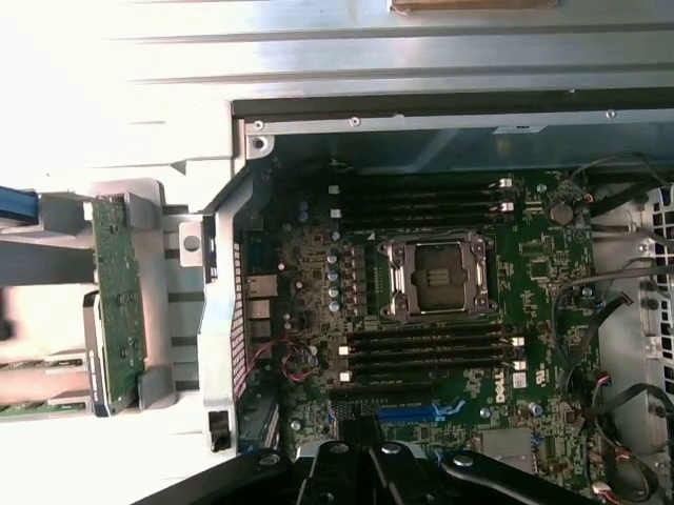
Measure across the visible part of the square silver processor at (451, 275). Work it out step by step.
Actual size ~ 8.3 cm
Edge pixels: (391, 278), (486, 274)
Size in the image = sqrt((486 - 391)**2 + (278 - 274)**2) = 95 px
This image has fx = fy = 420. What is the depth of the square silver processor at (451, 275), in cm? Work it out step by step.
Distance = focal length * actual size / size in the image = 420 * 8.3 / 95 = 36.7 cm
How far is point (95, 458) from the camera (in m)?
0.367
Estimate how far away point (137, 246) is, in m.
0.367
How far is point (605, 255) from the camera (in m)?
0.383
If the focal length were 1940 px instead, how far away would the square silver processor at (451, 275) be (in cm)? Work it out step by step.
Distance = focal length * actual size / size in the image = 1940 * 8.3 / 95 = 169.5 cm
